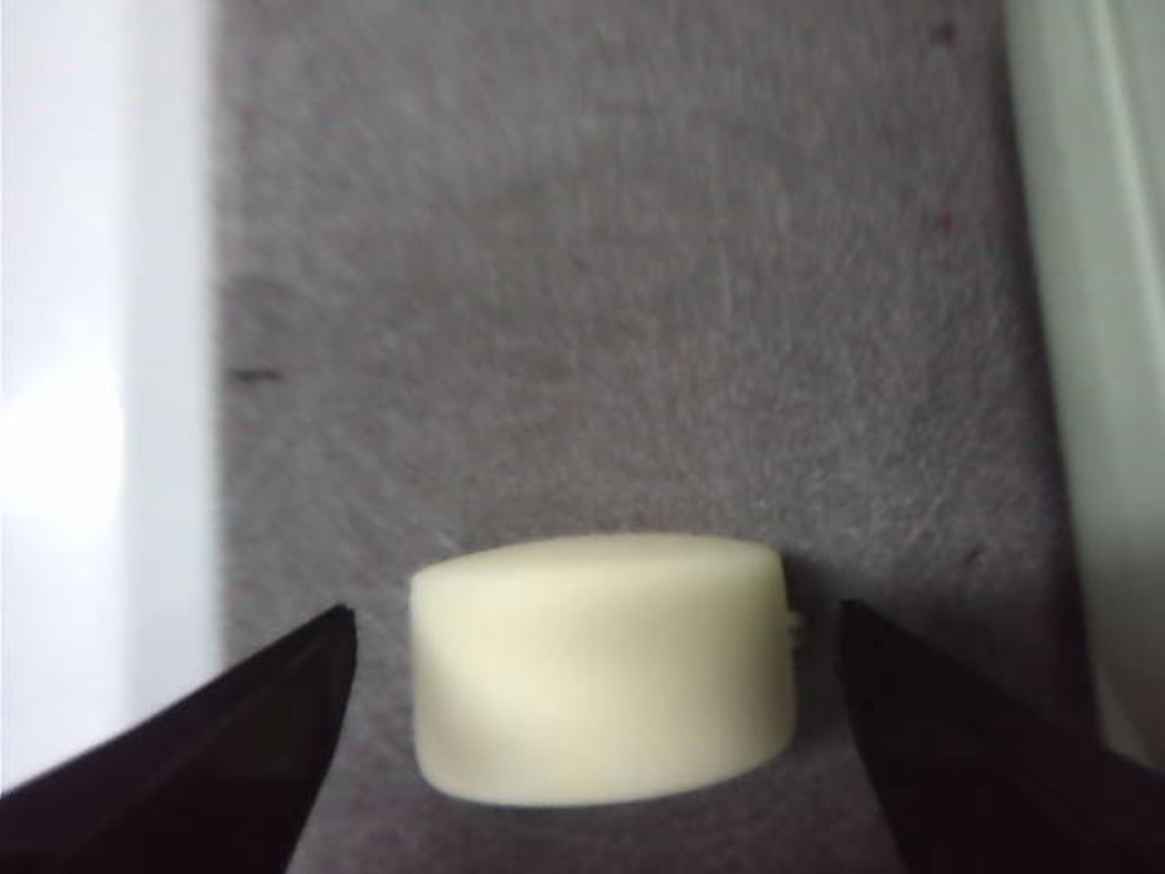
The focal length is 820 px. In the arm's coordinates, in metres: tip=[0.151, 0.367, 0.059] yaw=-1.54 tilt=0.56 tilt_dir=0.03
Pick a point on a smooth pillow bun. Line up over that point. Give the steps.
Smooth pillow bun: pixel (599, 665)
Where the gripper would land: (603, 631)
Error right in the image ≈ 0.000 m
Error up in the image ≈ -0.004 m
Image right, in the arm's axes = (cos(yaw), sin(yaw)) = (cos(-1.54), sin(-1.54)) = (0.031, -1.000)
Image up, in the arm's axes = (-sin(yaw), cos(yaw)) = (1.000, 0.031)
Move = error right × image right + error up × image up = 0.000 × (0.031, -1.000) + (-0.004) × (1.000, 0.031) = (-0.004, 0.000) m
New position = tip + move = (0.151, 0.367) + (-0.004, 0.000) = (0.147, 0.367) m
Length of the move = √((-0.004)² + 0.000²) = 0.004 m
Lined up to begin with (within 0.02 m)? 0.004 < 0.02, so yes
